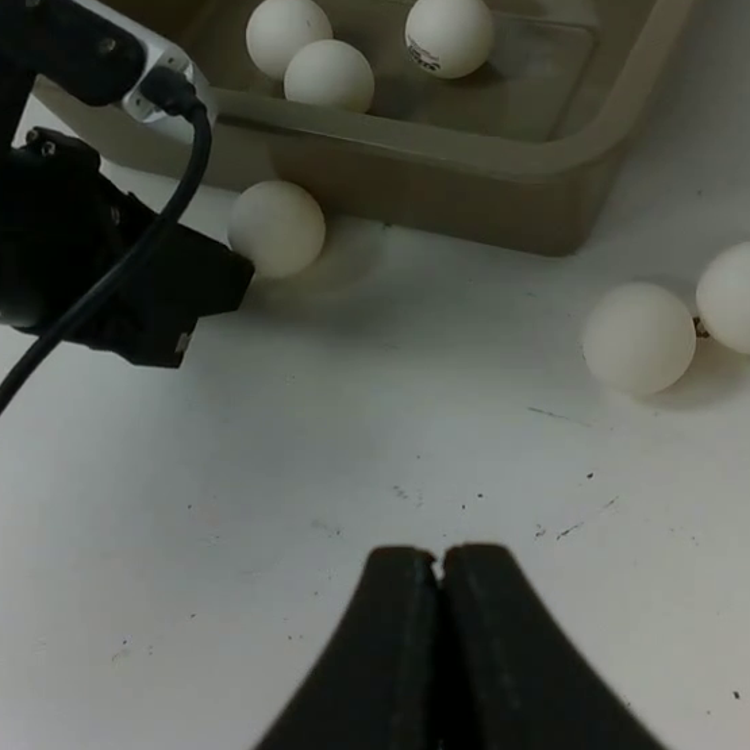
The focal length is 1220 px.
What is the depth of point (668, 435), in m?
0.437
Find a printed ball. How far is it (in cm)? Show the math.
Position in the image: (447, 30)
Edges: (404, 32), (495, 32)
Size in the image = 495 - 404 = 91 px
Physical size ≈ 4.0 cm
Distance from the camera = focal length * physical size / size in the image = 1220 * 4.0 / 91 = 53.6 cm
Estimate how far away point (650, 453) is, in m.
0.435
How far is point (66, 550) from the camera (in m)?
0.464
